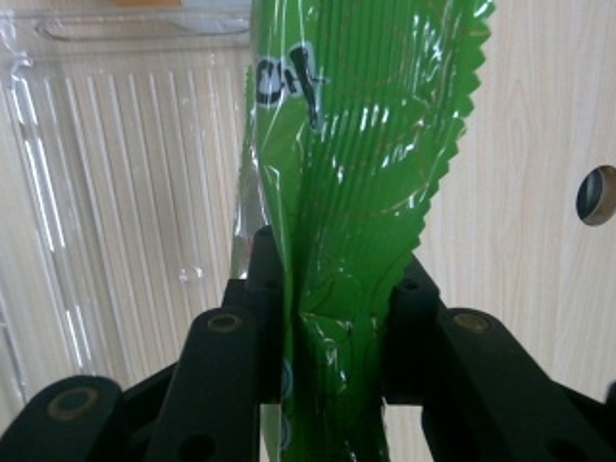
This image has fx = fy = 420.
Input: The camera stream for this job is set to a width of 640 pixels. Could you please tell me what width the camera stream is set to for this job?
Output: The camera stream is set to a width of 640 pixels.
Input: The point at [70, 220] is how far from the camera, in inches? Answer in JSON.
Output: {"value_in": 8.9}
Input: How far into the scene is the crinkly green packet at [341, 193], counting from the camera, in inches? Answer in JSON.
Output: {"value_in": 2.9}
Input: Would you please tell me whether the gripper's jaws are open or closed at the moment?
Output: The gripper's jaws are closed around an item, held partly apart by it.
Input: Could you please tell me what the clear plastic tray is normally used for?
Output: A clear plastic tray like this is normally used for holding or packaging items such as food.
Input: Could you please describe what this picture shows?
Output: The picture shows a black two-jaw gripper holding a shiny green packet with a serrated edge above a light wood-grain surface, with a clear plastic tray on the left and a round hole on the right.
